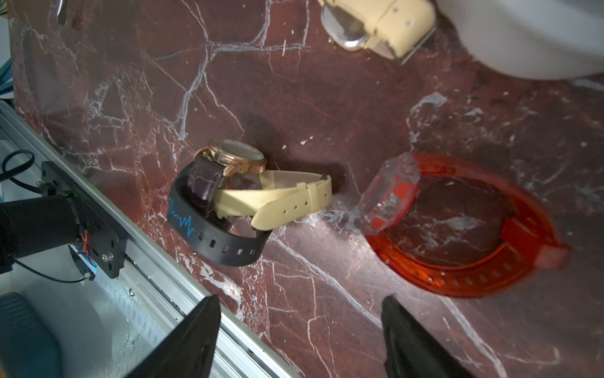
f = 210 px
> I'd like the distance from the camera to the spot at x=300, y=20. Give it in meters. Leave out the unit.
0.134
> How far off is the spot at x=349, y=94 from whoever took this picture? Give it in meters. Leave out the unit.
0.129
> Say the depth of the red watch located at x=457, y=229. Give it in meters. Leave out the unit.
0.117
